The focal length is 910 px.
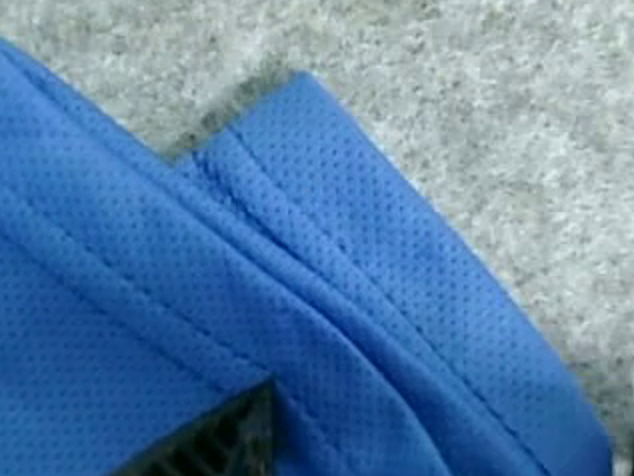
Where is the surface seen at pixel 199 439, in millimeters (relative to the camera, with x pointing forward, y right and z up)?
(112, -15, -25)

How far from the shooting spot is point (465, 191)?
0.133 metres

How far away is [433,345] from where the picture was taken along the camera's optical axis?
0.413 feet

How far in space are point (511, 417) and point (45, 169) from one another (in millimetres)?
72

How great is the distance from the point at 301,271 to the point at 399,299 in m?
0.014

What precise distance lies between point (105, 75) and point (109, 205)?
1.9cm

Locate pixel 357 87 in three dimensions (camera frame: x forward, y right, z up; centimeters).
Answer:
(13.1, 0.6, 2.2)

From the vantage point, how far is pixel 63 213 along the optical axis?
0.123m

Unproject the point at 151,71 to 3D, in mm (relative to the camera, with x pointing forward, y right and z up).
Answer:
(129, -23, 24)

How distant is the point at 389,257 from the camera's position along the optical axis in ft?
0.413

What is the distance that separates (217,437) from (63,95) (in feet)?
0.170

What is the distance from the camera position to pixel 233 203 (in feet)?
0.412

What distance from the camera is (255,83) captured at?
0.131m

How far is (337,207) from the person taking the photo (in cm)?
12.5

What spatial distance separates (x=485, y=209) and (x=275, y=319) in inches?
1.38

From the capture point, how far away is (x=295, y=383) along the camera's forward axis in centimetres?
12.8

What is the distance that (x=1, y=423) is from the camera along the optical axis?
0.127 meters

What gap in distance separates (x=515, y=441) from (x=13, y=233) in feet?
0.246
